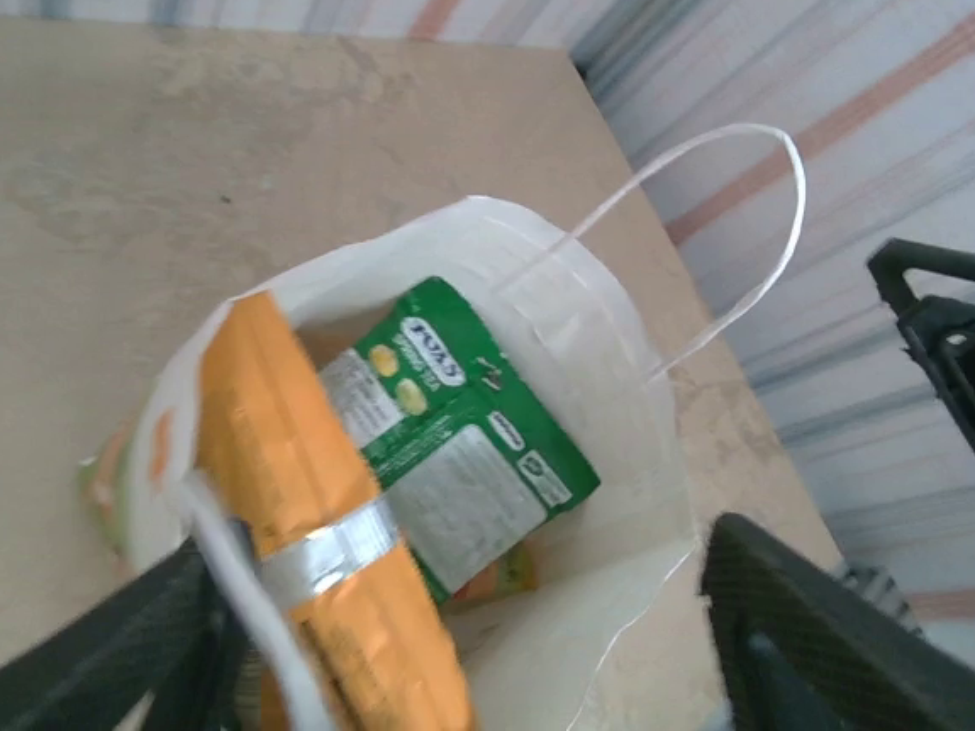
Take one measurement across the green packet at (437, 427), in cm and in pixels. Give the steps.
Real size: about 12.4 cm
Opposite edges: (370, 333), (518, 540)
Size in pixels = sqrt((518 - 370)^2 + (540 - 333)^2) = 254 px
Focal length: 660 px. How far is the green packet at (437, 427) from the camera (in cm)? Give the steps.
Depth = focal length * real size / size in pixels = 660 * 12.4 / 254 = 32.2 cm
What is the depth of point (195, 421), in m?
0.186
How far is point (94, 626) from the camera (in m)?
0.065
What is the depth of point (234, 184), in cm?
51.6
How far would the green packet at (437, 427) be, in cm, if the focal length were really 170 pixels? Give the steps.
Depth = focal length * real size / size in pixels = 170 * 12.4 / 254 = 8.3 cm
